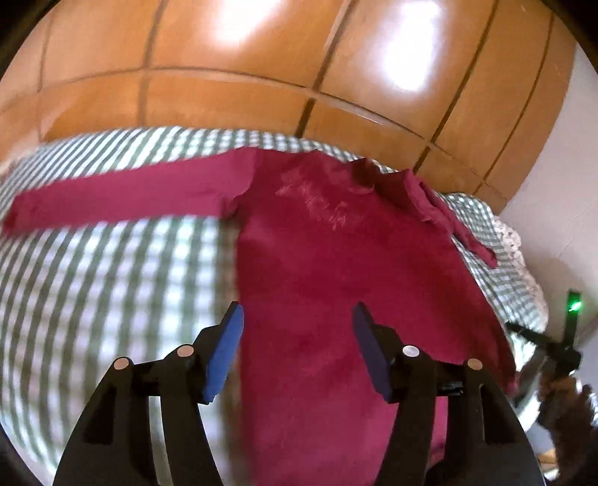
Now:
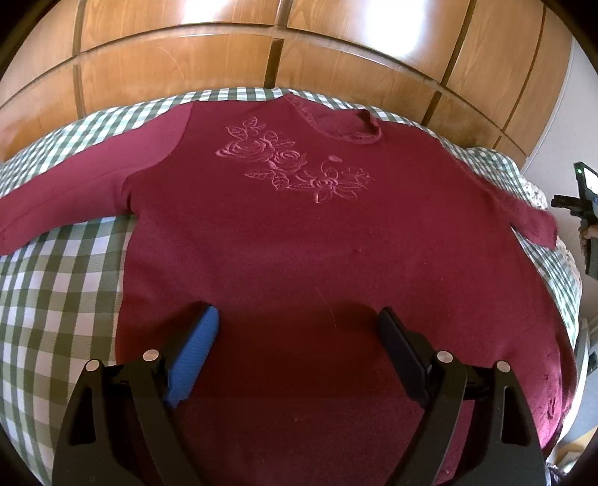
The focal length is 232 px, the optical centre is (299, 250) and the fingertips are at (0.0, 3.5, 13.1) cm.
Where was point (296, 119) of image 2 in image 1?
[323, 175]
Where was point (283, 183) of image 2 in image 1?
[314, 219]
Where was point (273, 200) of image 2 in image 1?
[308, 229]
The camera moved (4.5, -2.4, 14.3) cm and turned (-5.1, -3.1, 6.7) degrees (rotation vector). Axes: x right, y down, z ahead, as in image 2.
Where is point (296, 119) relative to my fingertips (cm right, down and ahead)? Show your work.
Same point in image 1: (323, 175)
Lens distortion: noticeable, but triangulation still works here
Corrected for the turn = (323, 175) rotated by (5.1, 3.1, -6.7) degrees = (326, 148)
Disparity in x = 326 - 296 = 30 px
Pixels from centre = 326 - 299 = 27 px
Depth = (focal length * move right - pixels from centre * move ahead) / disparity = (232 * 4.5 - 27 * 14.3) / 30 = (1044 - 386.1) / 30 = 657.9 / 30 = 21.9 cm
Right of the camera ≈ -0.2 cm
Down from the camera ≈ -14.0 cm
Offset = (right, down, depth) - fingertips = (-0.2, -14.0, 21.9) - (0.0, 3.5, 13.1) = (-0.2, -17.5, 8.8) cm
Between the fingers? no
